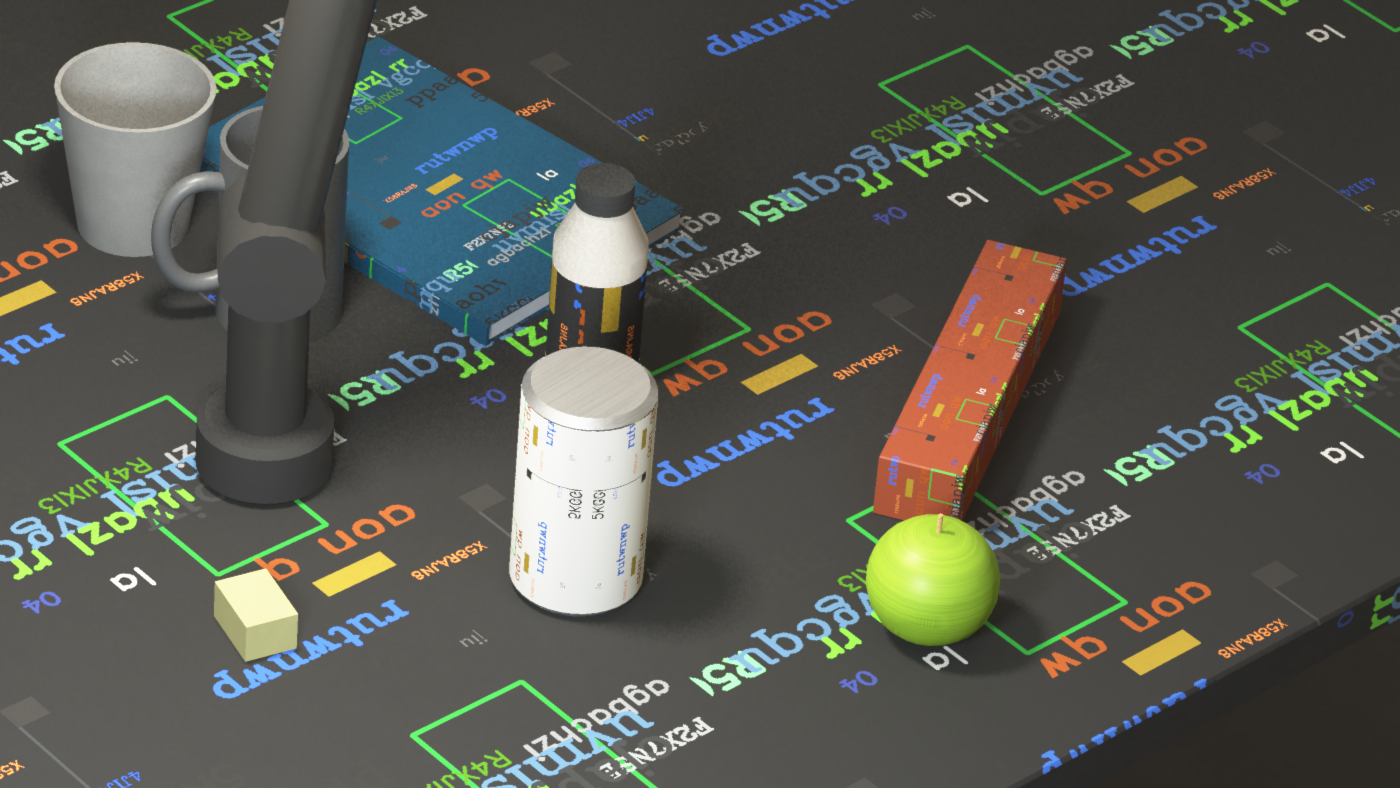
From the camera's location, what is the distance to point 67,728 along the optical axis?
2772 millimetres

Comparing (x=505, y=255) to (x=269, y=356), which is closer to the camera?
(x=269, y=356)

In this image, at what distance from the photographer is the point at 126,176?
3.042m

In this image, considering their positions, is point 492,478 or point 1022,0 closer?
point 492,478

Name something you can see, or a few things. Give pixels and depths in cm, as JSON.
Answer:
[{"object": "bottle", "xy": [599, 266], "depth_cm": 295.7}, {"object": "can", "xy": [583, 480], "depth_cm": 281.2}]

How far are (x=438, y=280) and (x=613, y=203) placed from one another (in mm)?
155

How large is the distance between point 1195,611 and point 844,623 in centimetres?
17.8

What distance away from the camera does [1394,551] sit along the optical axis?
9.703 ft

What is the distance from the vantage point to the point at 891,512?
116.03 inches

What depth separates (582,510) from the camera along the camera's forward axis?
2.823 m

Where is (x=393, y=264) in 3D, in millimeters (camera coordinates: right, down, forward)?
(-161, -68, 3072)

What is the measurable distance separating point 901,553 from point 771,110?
0.468 meters

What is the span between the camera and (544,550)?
2844 mm

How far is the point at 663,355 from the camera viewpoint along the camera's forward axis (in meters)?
3.047

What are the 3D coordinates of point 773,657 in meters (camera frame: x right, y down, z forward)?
(0.036, 0.129, 2.853)

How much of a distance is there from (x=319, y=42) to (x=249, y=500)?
26.7cm

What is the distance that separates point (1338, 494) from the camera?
2.993m

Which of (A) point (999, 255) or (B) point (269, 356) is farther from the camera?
(A) point (999, 255)
